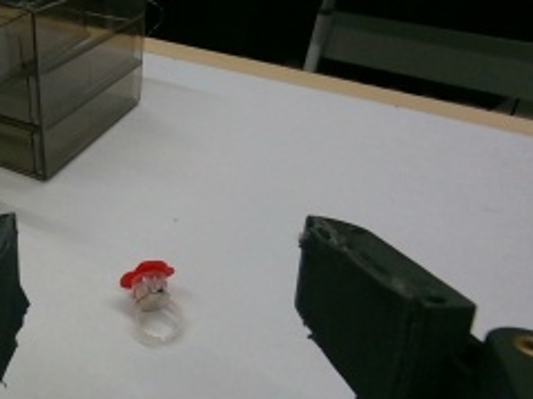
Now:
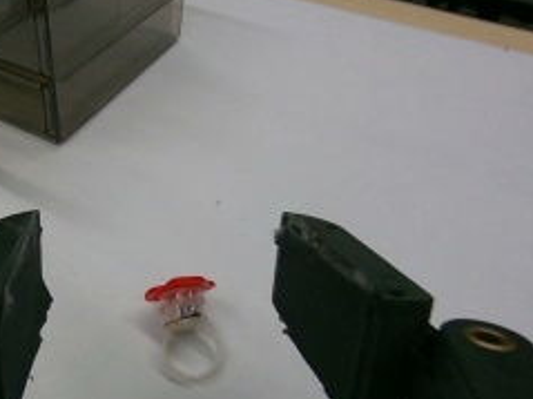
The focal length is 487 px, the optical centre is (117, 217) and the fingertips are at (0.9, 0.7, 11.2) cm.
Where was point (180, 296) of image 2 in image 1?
[146, 279]
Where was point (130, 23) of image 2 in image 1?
[98, 89]
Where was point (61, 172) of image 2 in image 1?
[48, 202]
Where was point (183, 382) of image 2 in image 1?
[153, 344]
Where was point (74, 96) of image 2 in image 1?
[56, 144]
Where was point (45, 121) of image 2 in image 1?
[34, 162]
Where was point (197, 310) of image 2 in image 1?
[161, 288]
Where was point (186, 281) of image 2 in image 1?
[151, 265]
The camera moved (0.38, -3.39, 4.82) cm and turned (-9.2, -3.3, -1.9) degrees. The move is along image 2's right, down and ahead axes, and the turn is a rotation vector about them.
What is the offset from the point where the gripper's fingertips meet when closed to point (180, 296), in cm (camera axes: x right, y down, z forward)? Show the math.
In image 1: (146, 279)
Lens distortion: small
With the camera's turn undone = (146, 279) rotated by (9.2, 3.3, 1.9) degrees = (173, 202)
Disparity in y = 202 - 296 = -94 px
Pixels from centre = 202 - 217 = -15 px
Depth = (focal length * move down - pixels from centre * move ahead) / disparity = (487 * (-3.39) - (-15) * 4.82) / (-94) = (-1650.93 - (-72.3)) / (-94) = -1578.63 / (-94) = 16.8 cm
Right of the camera = (x - centre x) * depth / focal length = (180 - 117) * 16.8 / 487 = 2.2 cm
Down from the camera = (y - centre y) * depth / focal length = (296 - 217) * 16.8 / 487 = 2.7 cm
From the fingertips = (right, down, depth) - fingertips = (2.2, 2.7, 16.8) - (0.9, 0.7, 11.2) = (1.3, 2.0, 5.6) cm
Would closing now pinch that exact spot? no
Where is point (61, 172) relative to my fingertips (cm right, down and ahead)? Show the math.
In image 1: (48, 202)
Lens distortion: small
With the camera's turn undone = (48, 202) rotated by (9.2, 3.3, 1.9) degrees = (77, 121)
Disparity in y = 121 - 172 = -51 px
Pixels from centre = 121 - 217 = -96 px
Depth = (focal length * move down - pixels from centre * move ahead) / disparity = (487 * (-3.39) - (-96) * 4.82) / (-51) = (-1650.93 - (-462.72)) / (-51) = -1188.21 / (-51) = 23.3 cm
Right of the camera = (x - centre x) * depth / focal length = (61 - 117) * 23.3 / 487 = -2.7 cm
Down from the camera = (y - centre y) * depth / focal length = (172 - 217) * 23.3 / 487 = -2.2 cm
From the fingertips = (right, down, depth) - fingertips = (-2.7, -2.2, 23.3) - (0.9, 0.7, 11.2) = (-3.6, -2.9, 12.1) cm
Would closing now pinch that exact spot? no
